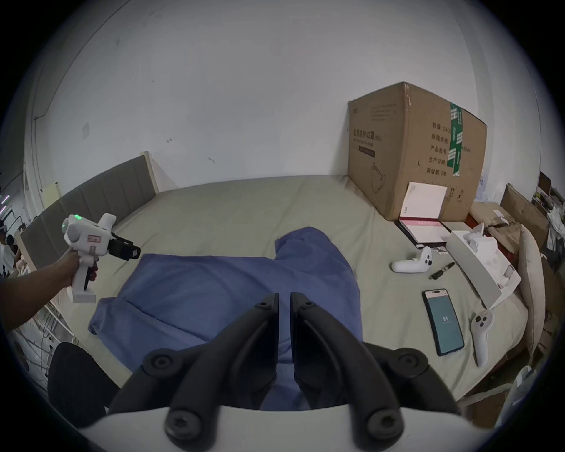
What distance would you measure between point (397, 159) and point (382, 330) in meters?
0.507

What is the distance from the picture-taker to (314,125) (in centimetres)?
89.2

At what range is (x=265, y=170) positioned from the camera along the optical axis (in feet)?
3.481

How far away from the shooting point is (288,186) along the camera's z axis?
89.0 cm

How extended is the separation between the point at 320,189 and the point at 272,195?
0.251 meters

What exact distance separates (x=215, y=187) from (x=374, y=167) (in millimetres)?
910

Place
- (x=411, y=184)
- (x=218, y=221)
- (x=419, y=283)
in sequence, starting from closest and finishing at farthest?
(x=419, y=283), (x=411, y=184), (x=218, y=221)

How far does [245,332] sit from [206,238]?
50.8 centimetres

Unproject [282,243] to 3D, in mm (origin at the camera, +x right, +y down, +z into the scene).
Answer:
(0, 47, 444)

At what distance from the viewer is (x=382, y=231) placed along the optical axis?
48.6 centimetres

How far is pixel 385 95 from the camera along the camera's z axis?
40.5 cm

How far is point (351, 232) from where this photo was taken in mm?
495

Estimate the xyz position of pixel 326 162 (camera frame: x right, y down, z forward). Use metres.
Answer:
(0.286, -0.416, 1.012)

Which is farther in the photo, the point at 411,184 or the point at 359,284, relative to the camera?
the point at 411,184

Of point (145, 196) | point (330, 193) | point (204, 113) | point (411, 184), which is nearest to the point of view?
point (411, 184)

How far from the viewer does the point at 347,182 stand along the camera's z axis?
35.93 inches

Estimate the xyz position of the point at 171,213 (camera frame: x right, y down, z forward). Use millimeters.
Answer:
(-565, -64, 727)

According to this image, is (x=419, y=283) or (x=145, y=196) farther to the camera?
(x=145, y=196)

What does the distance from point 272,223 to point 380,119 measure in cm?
59.1

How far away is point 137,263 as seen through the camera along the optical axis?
41.1 cm

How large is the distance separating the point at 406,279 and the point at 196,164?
51.57 inches

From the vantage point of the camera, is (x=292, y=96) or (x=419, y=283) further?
(x=292, y=96)

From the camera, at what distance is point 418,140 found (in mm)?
371
